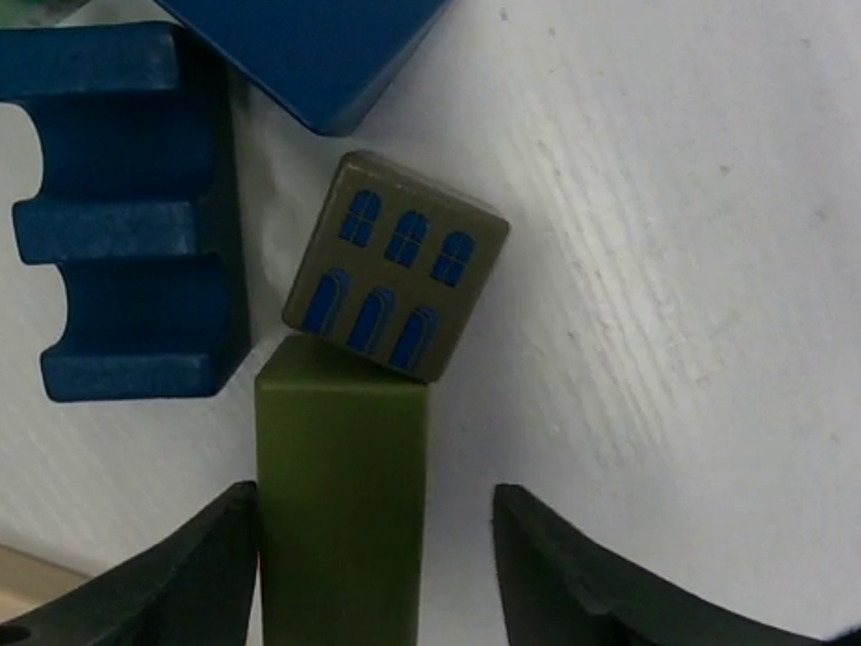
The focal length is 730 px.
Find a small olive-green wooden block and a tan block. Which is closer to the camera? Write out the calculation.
Small olive-green wooden block: pixel (340, 422), depth ≈ 12.3 cm
Tan block: pixel (6, 583), depth ≈ 15.7 cm
Depths: 12.3 < 15.7
Answer: small olive-green wooden block
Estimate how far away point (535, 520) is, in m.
0.115
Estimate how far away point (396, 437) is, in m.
0.123
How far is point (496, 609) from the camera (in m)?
0.168
